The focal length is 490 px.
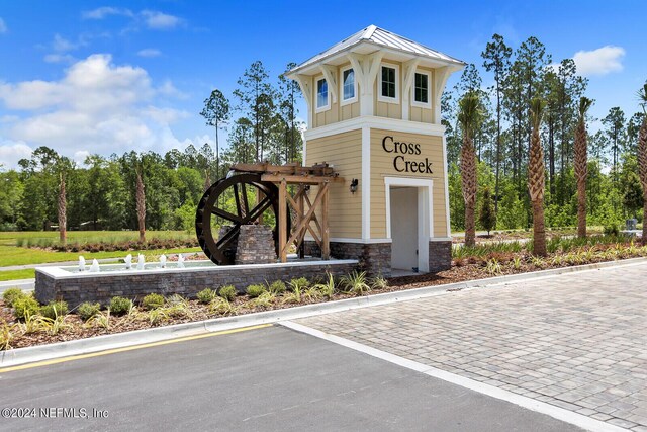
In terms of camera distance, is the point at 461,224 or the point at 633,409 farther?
the point at 461,224

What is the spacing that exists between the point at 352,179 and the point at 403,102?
2866 millimetres

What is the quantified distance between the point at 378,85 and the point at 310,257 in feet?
18.0

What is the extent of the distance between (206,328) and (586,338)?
20.7 feet

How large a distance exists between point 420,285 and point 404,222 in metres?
3.66

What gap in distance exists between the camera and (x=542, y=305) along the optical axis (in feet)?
34.8

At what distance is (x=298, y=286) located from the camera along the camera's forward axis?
473 inches

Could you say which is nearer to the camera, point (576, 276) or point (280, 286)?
point (280, 286)

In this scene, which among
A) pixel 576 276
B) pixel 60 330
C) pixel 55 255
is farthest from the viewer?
pixel 55 255

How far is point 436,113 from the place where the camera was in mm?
15414

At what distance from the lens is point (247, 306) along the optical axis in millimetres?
10156

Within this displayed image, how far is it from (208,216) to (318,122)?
15.4ft

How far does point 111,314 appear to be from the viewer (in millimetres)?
9422

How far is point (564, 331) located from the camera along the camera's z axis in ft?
27.1

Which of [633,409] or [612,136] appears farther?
[612,136]

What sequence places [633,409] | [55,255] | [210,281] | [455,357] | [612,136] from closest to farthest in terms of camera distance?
[633,409] < [455,357] < [210,281] < [55,255] < [612,136]

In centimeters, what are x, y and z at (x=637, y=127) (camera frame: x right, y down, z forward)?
(4164, -1167, 6556)

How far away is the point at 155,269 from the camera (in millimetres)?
11000

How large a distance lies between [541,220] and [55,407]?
16.8 m

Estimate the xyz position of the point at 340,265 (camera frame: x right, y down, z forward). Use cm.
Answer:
(45, 133, 1331)

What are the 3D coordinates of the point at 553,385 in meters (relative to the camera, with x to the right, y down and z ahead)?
(2.64, 1.95, 5.67)

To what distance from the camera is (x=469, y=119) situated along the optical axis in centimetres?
2305

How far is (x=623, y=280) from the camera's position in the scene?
45.3ft
